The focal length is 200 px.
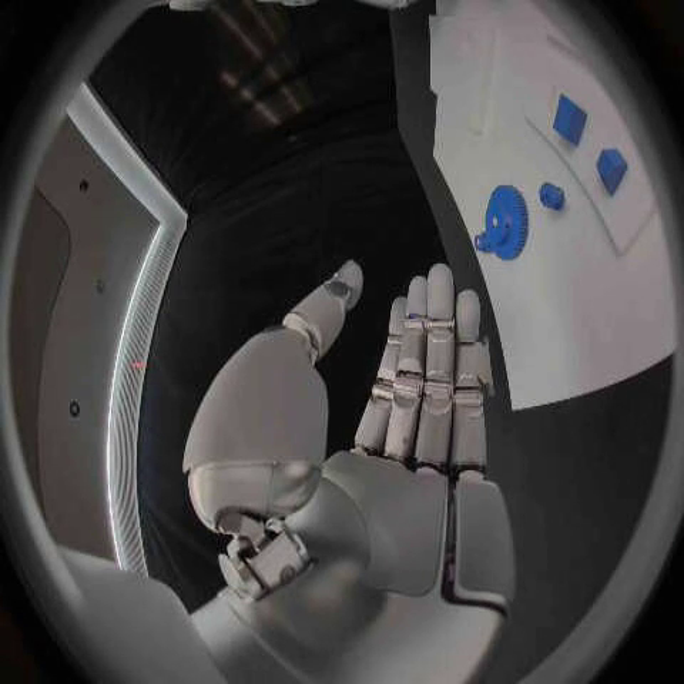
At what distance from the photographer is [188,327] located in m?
0.853

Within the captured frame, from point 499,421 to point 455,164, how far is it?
0.318m

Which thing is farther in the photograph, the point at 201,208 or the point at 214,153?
the point at 201,208

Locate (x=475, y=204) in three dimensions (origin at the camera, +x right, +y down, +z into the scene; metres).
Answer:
(0.171, -0.146, 0.197)

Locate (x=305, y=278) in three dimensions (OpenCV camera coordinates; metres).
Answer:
(-0.153, -0.195, 0.716)

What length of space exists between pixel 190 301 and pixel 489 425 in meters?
1.350

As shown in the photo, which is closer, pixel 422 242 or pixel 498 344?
pixel 498 344

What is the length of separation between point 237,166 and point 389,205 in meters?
1.078

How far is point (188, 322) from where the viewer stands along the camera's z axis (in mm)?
862

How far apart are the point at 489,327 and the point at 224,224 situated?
1.362 meters

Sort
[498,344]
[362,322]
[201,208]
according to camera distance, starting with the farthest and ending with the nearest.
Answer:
[201,208], [362,322], [498,344]

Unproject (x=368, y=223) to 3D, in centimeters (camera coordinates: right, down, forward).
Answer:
(8.7, -36.8, 69.3)

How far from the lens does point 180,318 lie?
0.900 meters

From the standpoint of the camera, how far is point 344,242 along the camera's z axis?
2.312ft

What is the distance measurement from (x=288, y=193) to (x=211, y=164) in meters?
0.711

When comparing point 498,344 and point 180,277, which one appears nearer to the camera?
point 498,344

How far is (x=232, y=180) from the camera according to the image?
1050 mm

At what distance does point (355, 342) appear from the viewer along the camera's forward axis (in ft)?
1.918

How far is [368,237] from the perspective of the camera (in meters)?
0.679

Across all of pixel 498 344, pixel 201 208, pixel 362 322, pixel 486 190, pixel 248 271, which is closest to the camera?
pixel 486 190

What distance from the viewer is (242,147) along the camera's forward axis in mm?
875

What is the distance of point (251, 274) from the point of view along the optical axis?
2.643 feet

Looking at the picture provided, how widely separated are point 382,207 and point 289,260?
16.29 inches
